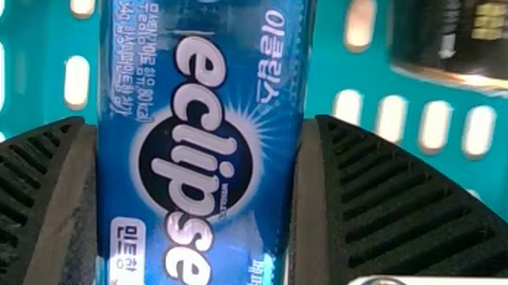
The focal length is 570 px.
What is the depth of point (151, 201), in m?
0.11
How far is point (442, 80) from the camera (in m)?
0.17
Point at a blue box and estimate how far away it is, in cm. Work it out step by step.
Pixel: (204, 47)
Endpoints: (99, 151), (292, 168)
Span in pixels = sqrt((292 - 99)^2 + (168 - 151)^2) = 194 px
Real span ≈ 3.7 cm
Depth = focal length * real span / span in pixels = 570 * 3.7 / 194 = 10.9 cm
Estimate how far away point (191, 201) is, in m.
0.11
